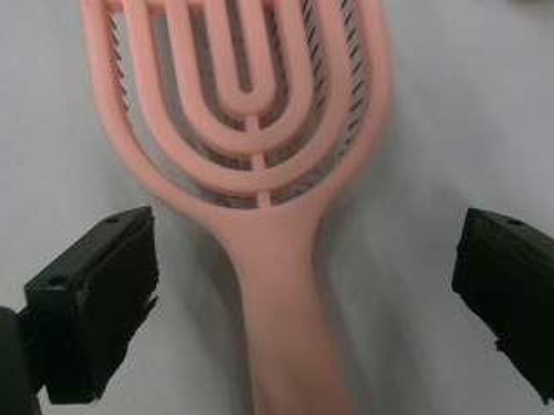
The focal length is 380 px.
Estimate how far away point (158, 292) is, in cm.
11.7
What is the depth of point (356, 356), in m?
0.119
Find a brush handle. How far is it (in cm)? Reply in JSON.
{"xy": [294, 368], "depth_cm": 9.2}
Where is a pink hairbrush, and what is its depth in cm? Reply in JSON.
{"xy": [273, 144], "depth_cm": 9.4}
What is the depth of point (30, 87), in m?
0.119
